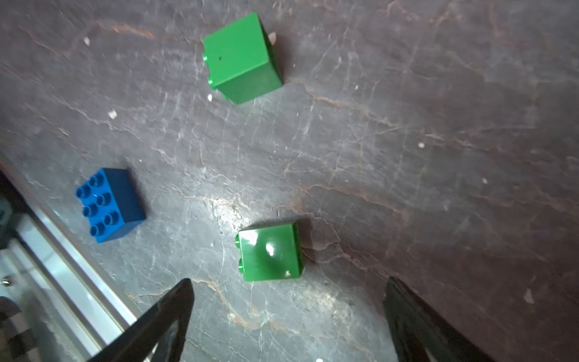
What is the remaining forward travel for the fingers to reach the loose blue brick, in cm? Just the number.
7.4
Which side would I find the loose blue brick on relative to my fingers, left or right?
left
